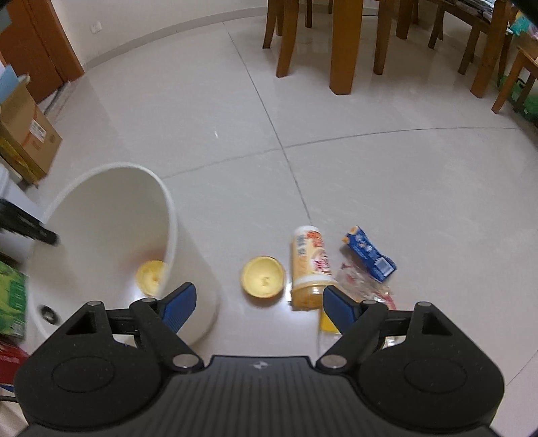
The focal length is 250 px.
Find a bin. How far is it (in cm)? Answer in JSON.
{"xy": [101, 208], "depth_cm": 31.3}
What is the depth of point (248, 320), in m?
0.44
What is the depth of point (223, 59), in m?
0.92
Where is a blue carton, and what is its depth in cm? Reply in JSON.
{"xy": [368, 252], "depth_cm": 42.7}
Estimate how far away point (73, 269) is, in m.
0.31
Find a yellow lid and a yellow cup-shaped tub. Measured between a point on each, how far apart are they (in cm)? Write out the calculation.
Yellow lid: at (263, 276), depth ≈ 44.7 cm
Yellow cup-shaped tub: at (311, 266), depth ≈ 40.7 cm
Difference in the image plane ≈ 8.3 cm
Depth difference = 44.7 − 40.7 = 4.0 cm
Distance = √(difference in the image plane² + depth difference²) = √(8.3² + 4.0²) = 9.2 cm
